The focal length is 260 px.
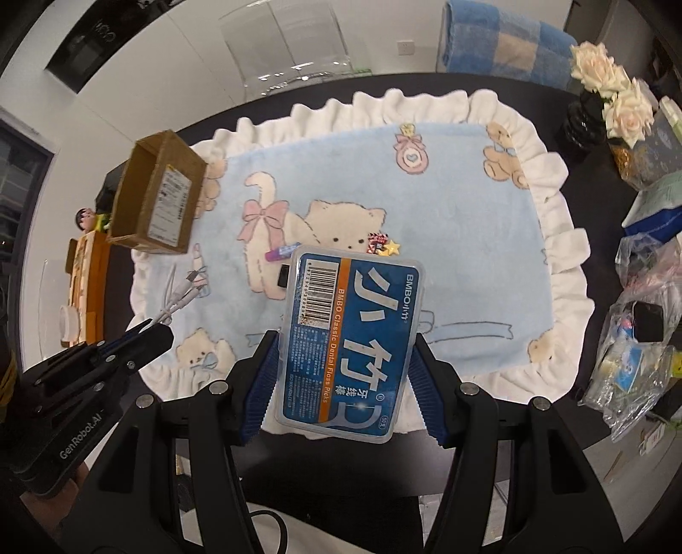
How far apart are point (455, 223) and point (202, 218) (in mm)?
430

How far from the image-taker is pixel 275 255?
0.376 meters

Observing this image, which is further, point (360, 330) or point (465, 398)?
point (360, 330)

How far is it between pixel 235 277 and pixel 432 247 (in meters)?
0.301

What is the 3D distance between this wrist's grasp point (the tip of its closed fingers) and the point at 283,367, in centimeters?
3.8

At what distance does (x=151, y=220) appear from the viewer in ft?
1.057

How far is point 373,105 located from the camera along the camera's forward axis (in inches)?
16.25

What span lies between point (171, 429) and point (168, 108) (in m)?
1.758

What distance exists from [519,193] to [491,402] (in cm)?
39.1

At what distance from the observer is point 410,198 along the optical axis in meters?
0.368

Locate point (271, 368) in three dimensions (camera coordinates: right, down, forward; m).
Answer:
(-0.028, 0.039, 0.095)

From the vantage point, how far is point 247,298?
38.4cm

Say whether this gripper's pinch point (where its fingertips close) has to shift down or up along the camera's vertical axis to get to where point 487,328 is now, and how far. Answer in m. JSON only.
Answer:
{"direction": "down", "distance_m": 0.043}

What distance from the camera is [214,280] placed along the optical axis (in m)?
0.400

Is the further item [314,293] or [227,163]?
[227,163]

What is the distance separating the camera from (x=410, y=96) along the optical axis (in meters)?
0.414

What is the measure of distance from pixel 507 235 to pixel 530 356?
18.0 centimetres

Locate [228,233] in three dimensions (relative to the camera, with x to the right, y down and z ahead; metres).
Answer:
(-0.193, -0.063, 0.415)

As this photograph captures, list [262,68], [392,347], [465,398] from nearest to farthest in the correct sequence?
[465,398]
[392,347]
[262,68]

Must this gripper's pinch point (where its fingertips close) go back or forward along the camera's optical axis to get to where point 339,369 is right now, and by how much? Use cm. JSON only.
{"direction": "back", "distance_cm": 3.2}

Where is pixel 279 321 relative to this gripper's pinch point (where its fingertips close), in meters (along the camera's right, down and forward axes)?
(-0.090, 0.038, 0.238)

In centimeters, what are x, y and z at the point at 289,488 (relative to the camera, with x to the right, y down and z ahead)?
(-8.6, 35.5, 31.2)

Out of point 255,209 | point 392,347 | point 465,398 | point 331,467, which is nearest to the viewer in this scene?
point 465,398

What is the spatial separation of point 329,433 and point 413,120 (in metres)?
0.467

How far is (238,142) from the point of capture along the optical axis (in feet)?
1.467

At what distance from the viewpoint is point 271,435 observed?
337 mm

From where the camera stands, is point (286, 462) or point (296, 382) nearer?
point (296, 382)
